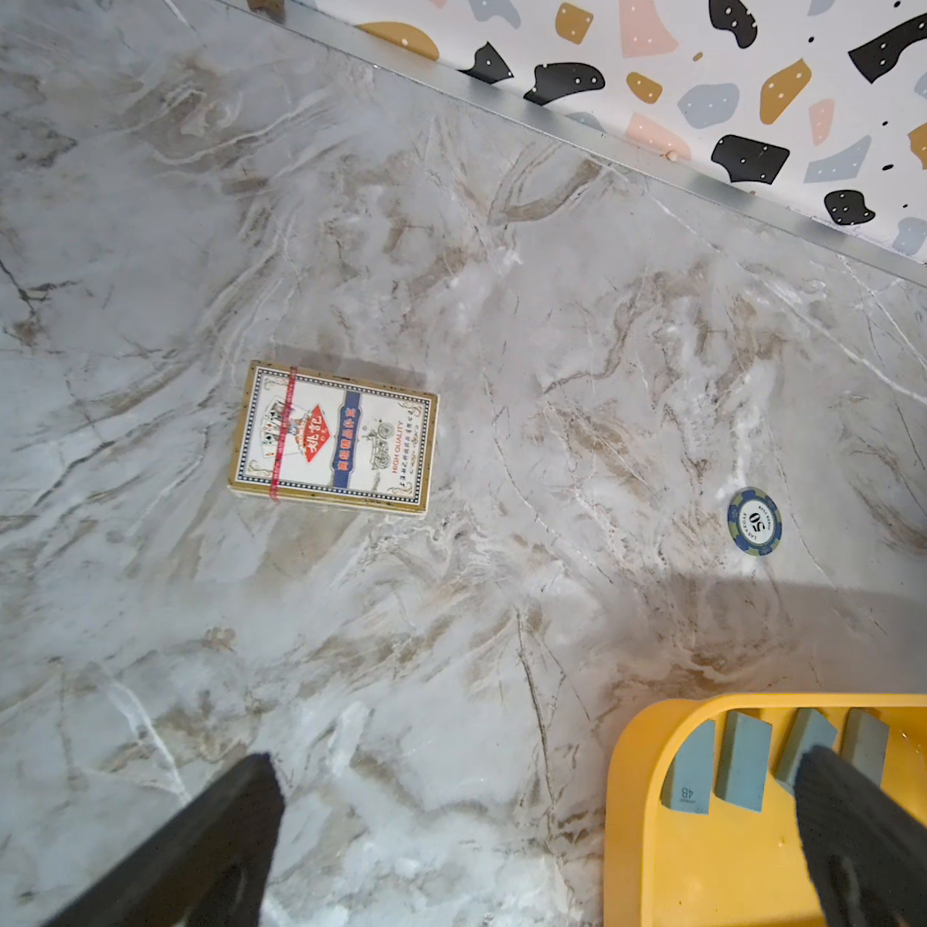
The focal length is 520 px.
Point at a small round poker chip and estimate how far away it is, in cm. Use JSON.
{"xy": [753, 521], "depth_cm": 33.0}
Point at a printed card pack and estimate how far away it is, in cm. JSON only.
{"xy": [335, 439], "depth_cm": 24.7}
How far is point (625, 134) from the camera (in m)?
0.38
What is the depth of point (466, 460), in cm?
28.4
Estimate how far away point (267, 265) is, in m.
0.27
